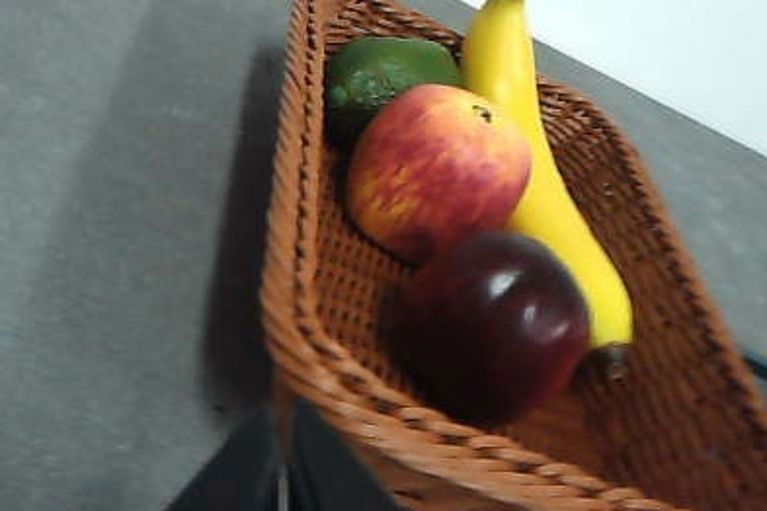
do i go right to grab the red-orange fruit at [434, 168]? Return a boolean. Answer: True
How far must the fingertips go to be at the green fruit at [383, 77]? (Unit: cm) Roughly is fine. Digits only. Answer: 29
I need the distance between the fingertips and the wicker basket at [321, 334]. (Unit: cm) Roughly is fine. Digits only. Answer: 11
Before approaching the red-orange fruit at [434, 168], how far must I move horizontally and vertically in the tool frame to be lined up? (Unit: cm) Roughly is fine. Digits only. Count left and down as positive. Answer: -6, 3
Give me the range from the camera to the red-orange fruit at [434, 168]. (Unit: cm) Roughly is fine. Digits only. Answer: 34
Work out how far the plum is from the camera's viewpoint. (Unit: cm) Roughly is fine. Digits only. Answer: 28
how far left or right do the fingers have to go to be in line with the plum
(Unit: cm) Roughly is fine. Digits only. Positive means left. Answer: -7
